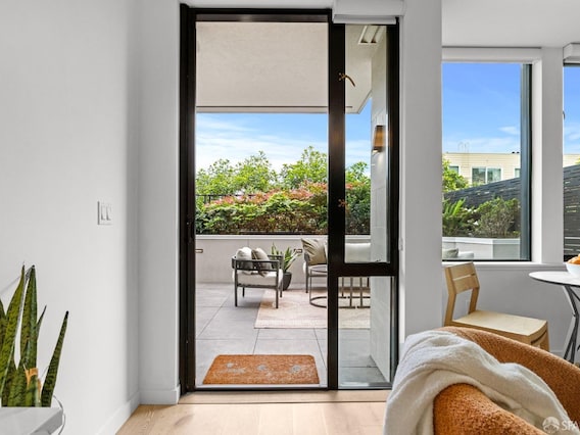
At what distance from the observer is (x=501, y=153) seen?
3606 mm

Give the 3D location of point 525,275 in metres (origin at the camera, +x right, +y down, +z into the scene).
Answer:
(1.86, 0.46, 3.39)

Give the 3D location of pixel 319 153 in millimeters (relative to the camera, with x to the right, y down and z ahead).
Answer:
(598, -1318, 8789)

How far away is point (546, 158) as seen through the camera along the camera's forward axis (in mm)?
3432

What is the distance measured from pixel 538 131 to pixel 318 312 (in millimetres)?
3127

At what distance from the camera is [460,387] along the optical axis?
953 mm

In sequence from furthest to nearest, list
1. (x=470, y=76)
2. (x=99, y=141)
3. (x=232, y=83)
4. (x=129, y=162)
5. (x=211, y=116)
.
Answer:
(x=211, y=116)
(x=232, y=83)
(x=470, y=76)
(x=129, y=162)
(x=99, y=141)

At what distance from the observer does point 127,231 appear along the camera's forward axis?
238cm

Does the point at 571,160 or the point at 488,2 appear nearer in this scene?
the point at 488,2

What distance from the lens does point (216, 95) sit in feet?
19.4

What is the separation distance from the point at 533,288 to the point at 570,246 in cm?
55

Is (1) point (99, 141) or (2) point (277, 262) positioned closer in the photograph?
(1) point (99, 141)

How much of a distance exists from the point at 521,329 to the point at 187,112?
8.17 feet

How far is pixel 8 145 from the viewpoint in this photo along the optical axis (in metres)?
1.36

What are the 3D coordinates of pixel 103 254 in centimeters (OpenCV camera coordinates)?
(-91, 18, 207)

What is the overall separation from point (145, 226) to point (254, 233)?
5.76 meters

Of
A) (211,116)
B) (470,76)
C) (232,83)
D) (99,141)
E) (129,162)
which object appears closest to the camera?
(99,141)

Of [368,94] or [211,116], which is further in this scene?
[211,116]

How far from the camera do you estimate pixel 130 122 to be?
2417 mm

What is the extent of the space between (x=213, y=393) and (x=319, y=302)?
3.08 m

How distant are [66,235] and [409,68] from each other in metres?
2.14

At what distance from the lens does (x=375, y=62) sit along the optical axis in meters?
2.80

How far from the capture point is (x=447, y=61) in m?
3.48
